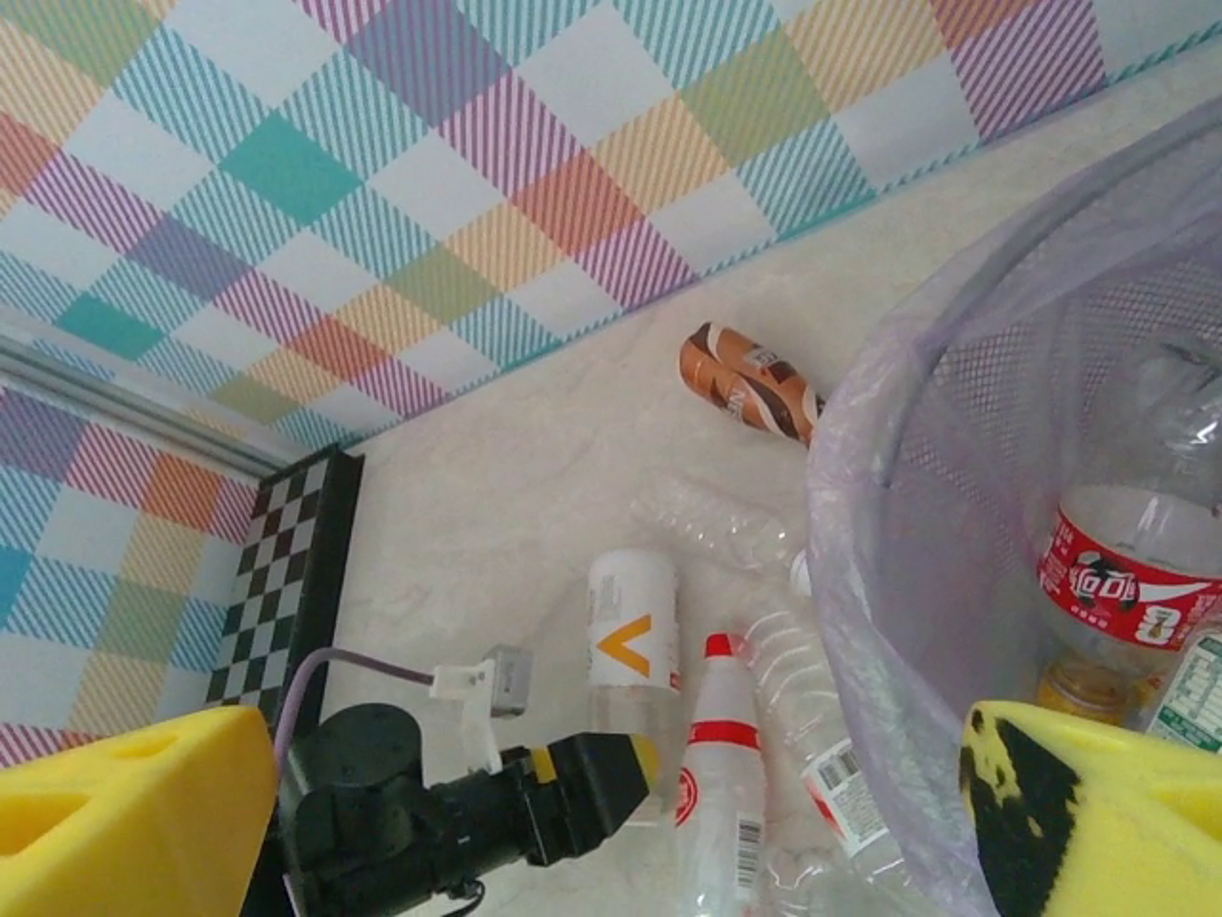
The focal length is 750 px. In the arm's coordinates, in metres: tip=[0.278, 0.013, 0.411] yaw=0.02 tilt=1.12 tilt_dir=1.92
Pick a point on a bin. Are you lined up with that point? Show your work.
Bin: pixel (898, 574)
Where the gripper would land if lowered vertically: (887, 822)
Offset right in the image ~ 0.010 m
Offset up in the image ~ 0.066 m
Image right, in the arm's axes = (cos(yaw), sin(yaw)) = (cos(0.02), sin(0.02)) = (1.000, 0.020)
Image up, in the arm's axes = (-sin(yaw), cos(yaw)) = (-0.020, 1.000)
Move = offset right * image right + offset up * image up = 0.010 * (1.000, 0.020) + 0.066 * (-0.020, 1.000) = (0.009, 0.066) m
Target = tip + move = (0.278, 0.013) + (0.009, 0.066) = (0.287, 0.079) m
Distance to move = sqrt(0.009**2 + 0.066**2) = 0.067 m
Lined up (within 0.02 m)? 0.067 >= 0.02, so no
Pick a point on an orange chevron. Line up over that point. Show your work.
Orange chevron: pixel (634, 640)
Where the gripper would land if lowered vertically: (887, 822)
Offset right in the image ~ -0.214 m
Offset up in the image ~ 0.148 m
Image right, in the arm's axes = (cos(yaw), sin(yaw)) = (cos(0.02), sin(0.02)) = (1.000, 0.020)
Image up, in the arm's axes = (-sin(yaw), cos(yaw)) = (-0.020, 1.000)
Move = offset right * image right + offset up * image up = -0.214 * (1.000, 0.020) + 0.148 * (-0.020, 1.000) = (-0.217, 0.144) m
Target = tip + move = (0.278, 0.013) + (-0.217, 0.144) = (0.061, 0.157) m
Distance to move = sqrt((-0.217)**2 + 0.144**2) = 0.260 m
Lined up already (within 0.02 m)? 0.260 >= 0.02, so no
